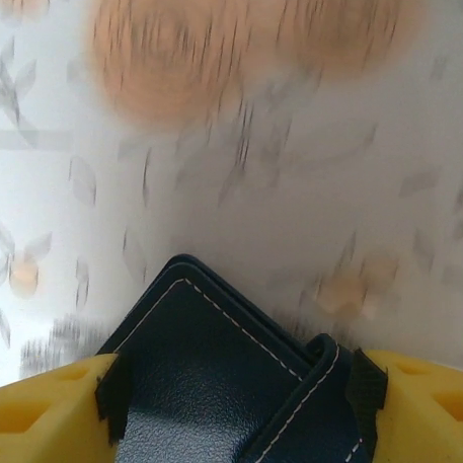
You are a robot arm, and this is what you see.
What's the fingertip-to-target distance if the target is the wallet at (228, 389)?
~0.9 cm

